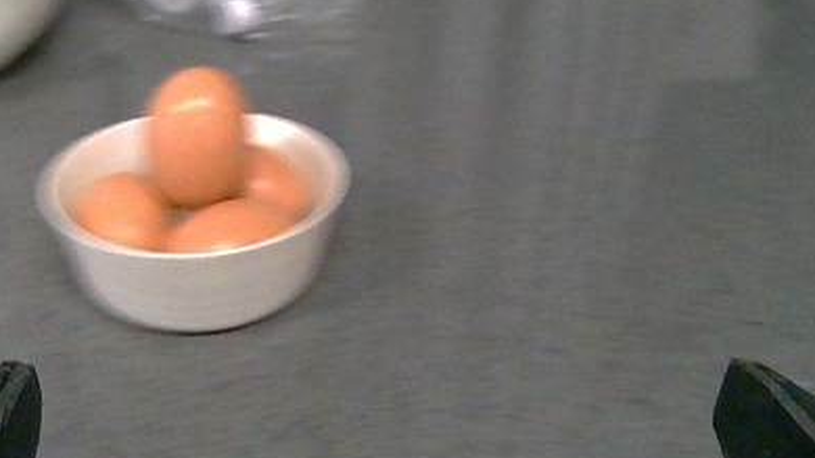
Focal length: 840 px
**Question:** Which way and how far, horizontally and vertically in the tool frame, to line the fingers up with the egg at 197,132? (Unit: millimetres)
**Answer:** 47 mm left, 68 mm down.

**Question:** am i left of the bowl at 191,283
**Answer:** No.

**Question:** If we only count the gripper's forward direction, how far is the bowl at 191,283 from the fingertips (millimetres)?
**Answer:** 165 mm.

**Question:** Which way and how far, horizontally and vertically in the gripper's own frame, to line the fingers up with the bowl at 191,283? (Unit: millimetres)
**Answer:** 46 mm left, 104 mm down.

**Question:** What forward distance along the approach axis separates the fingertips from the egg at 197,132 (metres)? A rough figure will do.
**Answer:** 0.21 m.

